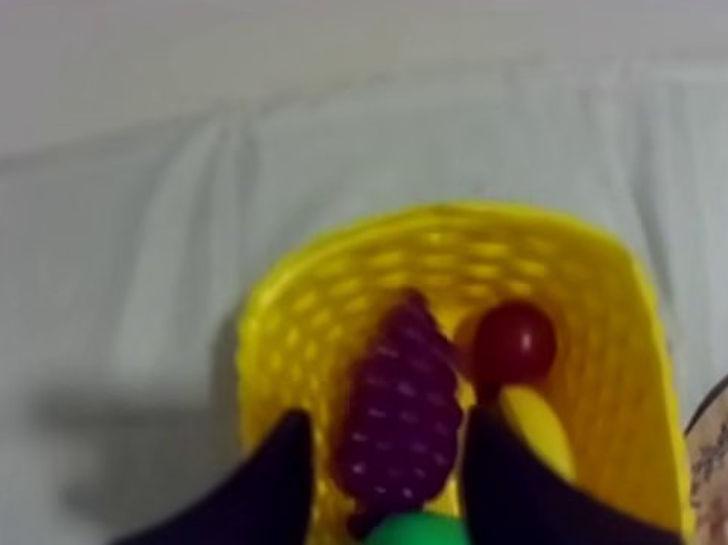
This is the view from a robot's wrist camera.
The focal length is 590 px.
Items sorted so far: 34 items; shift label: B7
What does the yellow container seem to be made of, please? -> It seems to be made of plastic.
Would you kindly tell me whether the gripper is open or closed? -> The gripper is open.
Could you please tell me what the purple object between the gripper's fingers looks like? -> A toy bunch of grapes
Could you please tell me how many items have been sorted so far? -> 34 items
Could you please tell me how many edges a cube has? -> 12 edges
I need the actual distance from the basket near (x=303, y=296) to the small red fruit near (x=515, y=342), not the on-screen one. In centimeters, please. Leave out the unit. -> 11.9
